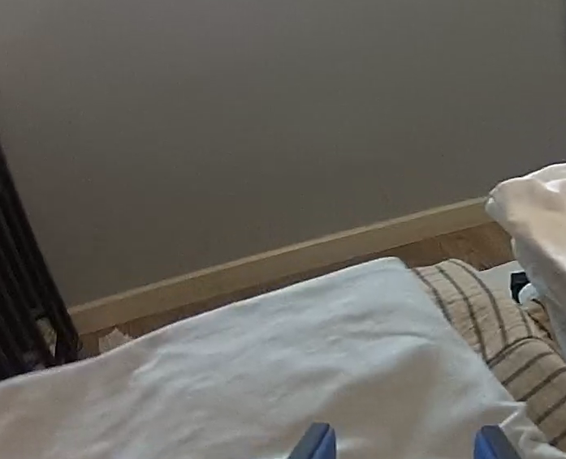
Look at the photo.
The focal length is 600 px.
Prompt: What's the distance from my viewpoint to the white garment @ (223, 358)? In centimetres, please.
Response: 23.7 cm.

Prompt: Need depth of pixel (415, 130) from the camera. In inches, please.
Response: 49.8 in.

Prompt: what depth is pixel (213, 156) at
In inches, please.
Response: 47.8 in.

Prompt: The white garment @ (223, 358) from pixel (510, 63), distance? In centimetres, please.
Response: 117.8 cm.

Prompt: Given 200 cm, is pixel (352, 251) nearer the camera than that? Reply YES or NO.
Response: YES.

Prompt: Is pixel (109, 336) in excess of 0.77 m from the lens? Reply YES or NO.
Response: YES.

